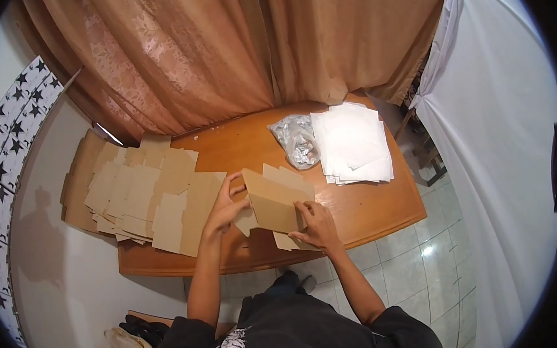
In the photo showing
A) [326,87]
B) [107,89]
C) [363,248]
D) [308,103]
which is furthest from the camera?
[363,248]

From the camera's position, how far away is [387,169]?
0.77m

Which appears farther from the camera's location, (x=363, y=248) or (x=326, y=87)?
(x=363, y=248)

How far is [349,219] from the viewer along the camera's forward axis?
74.9 cm

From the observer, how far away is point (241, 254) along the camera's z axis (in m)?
0.69

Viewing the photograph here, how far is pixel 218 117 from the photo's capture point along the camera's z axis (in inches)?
38.89

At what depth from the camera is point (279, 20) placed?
0.56m

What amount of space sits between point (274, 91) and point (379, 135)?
0.55 meters

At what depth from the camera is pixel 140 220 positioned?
73.2 cm

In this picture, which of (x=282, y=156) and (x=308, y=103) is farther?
(x=308, y=103)

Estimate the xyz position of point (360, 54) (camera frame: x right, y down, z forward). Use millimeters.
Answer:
(400, -558, 754)

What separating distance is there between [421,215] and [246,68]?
3.243ft

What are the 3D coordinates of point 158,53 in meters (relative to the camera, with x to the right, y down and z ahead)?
(-0.428, -0.437, 0.520)

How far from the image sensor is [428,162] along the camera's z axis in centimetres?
141.4

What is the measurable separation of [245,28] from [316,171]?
2.121ft

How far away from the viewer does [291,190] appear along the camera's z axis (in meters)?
0.62

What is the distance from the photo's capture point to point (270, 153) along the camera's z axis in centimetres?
88.3

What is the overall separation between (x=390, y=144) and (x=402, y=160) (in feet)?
0.31

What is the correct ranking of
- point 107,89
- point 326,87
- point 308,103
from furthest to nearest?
point 308,103
point 326,87
point 107,89

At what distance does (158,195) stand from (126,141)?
0.45 m

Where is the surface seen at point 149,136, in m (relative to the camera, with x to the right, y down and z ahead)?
(-0.727, -0.207, 0.936)

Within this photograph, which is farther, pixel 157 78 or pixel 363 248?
pixel 363 248

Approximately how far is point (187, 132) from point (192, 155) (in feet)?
0.63
